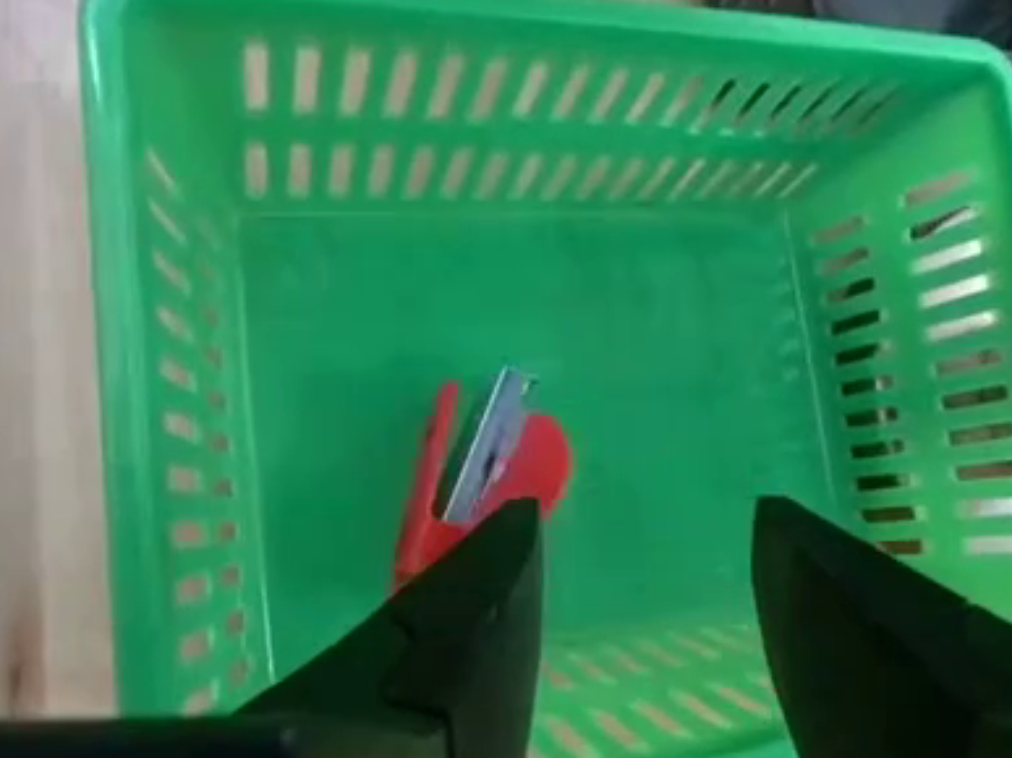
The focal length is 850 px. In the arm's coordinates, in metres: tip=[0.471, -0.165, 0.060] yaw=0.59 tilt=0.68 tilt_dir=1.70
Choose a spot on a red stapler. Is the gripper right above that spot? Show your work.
Red stapler: at (472, 479)
Where the gripper would land: (530, 550)
Offset right in the image ≈ -0.016 m
Offset up in the image ≈ 0.011 m
Image right, in the arm's axes = (cos(yaw), sin(yaw)) = (cos(0.59), sin(0.59)) = (0.831, 0.556)
Image up, in the arm's axes = (-sin(yaw), cos(yaw)) = (-0.556, 0.831)
Move = offset right × image right + offset up × image up = -0.016 × (0.831, 0.556) + 0.011 × (-0.556, 0.831) = (-0.019, 0.000) m
Target = tip + move = (0.471, -0.165) + (-0.019, 0.000) = (0.452, -0.165) m
Distance to move = √((-0.019)² + 0.000²) = 0.019 m
Lined up (within 0.02 m)? 0.019 < 0.02, so yes
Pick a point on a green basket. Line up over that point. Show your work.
Green basket: at (145, 385)
Where the gripper would land: (530, 550)
Offset right in the image ≈ -0.063 m
Offset up in the image ≈ 0.014 m
Image right, in the arm's axes = (cos(yaw), sin(yaw)) = (cos(0.59), sin(0.59)) = (0.831, 0.556)
Image up, in the arm's axes = (-sin(yaw), cos(yaw)) = (-0.556, 0.831)
Move = offset right × image right + offset up × image up = -0.063 × (0.831, 0.556) + 0.014 × (-0.556, 0.831) = (-0.060, -0.023) m
Target = tip + move = (0.471, -0.165) + (-0.060, -0.023) = (0.411, -0.188) m
Distance to move = √((-0.060)² + (-0.023)²) = 0.064 m
Lined up already (within 0.02 m)? 0.064 ≥ 0.02, so no
